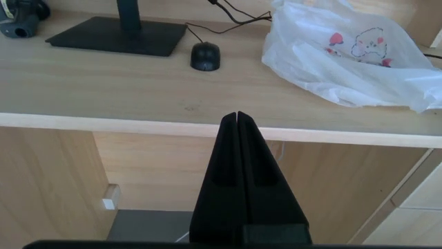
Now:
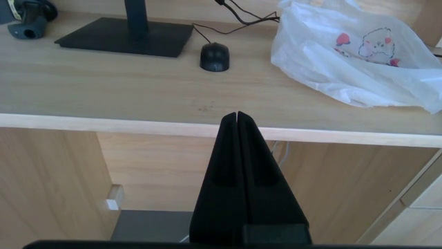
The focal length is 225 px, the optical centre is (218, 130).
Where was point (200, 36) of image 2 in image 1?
[193, 35]
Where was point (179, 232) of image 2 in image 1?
[175, 231]
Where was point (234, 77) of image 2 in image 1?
[224, 77]
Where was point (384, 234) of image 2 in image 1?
[374, 234]
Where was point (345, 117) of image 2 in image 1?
[333, 116]
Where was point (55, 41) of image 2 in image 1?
[46, 40]
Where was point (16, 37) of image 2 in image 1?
[8, 36]
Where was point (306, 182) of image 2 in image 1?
[300, 182]
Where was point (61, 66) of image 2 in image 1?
[51, 65]
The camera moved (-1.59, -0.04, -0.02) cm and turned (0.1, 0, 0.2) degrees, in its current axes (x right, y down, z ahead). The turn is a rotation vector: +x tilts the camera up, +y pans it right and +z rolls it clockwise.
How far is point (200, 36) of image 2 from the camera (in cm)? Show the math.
Match in image 1: (193, 35)
Lens distortion: small
Corrected for the turn = (193, 35) rotated by (-0.1, 0, -0.2) degrees = (193, 36)
Disparity in x = 193 - 200 = -7 px, too small to triangulate
Depth by eye ≈ 50.0 cm
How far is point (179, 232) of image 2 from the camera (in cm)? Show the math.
Match in image 1: (175, 231)
Lens distortion: small
Corrected for the turn = (175, 231) rotated by (-0.1, 0, -0.2) degrees = (175, 232)
Disparity in x = 175 - 179 = -4 px, too small to triangulate
Depth by eye ≈ 107.3 cm
